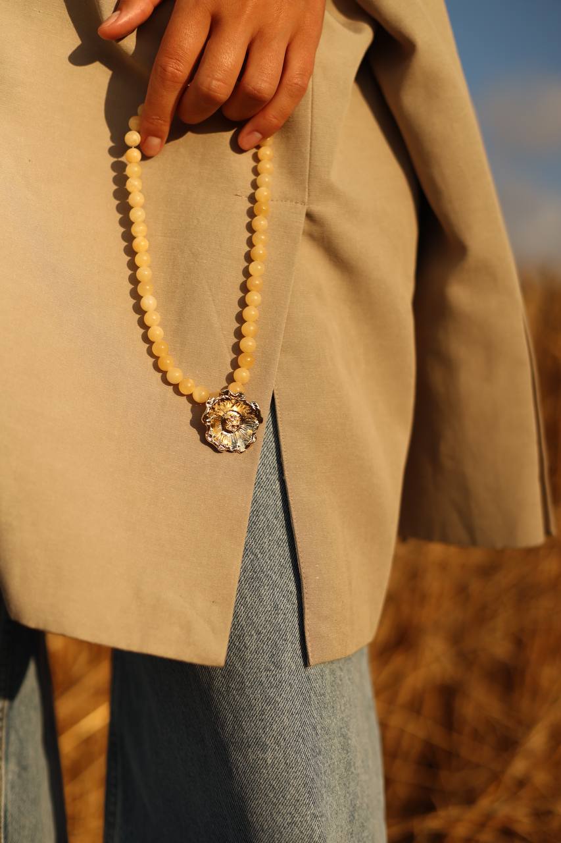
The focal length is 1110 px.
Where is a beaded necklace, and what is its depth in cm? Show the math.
Position in the image: (231, 400)
Opposite edges: (143, 104), (233, 450)
Apparent span = sqrt((233 - 143)**2 + (450 - 104)**2) = 358 px
Physical span ~ 21.2 cm
Distance from the camera = focal length * physical span / apparent span = 1110 * 21.2 / 358 = 65.7 cm
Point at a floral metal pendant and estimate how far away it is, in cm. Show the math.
Position in the image: (231, 421)
Opposite edges: (227, 386), (235, 450)
Apparent span = sqrt((235 - 227)**2 + (450 - 386)**2) = 64 px
Physical span ~ 3.8 cm
Distance from the camera = focal length * physical span / apparent span = 1110 * 3.8 / 64 = 65.9 cm
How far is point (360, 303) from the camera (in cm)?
73.9
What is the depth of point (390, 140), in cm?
76.7
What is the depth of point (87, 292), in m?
0.65
